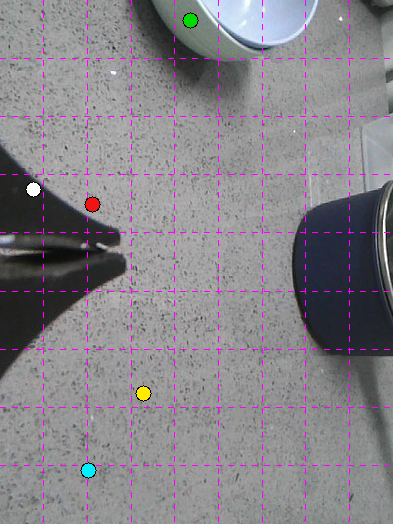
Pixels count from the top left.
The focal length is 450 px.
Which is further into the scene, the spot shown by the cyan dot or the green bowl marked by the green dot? The green bowl marked by the green dot is more distant.
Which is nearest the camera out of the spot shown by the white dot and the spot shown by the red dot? The spot shown by the white dot is closer.
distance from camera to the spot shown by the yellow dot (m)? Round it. It's about 0.29m away.
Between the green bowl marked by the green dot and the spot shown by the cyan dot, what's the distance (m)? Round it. I'd say 0.29m.
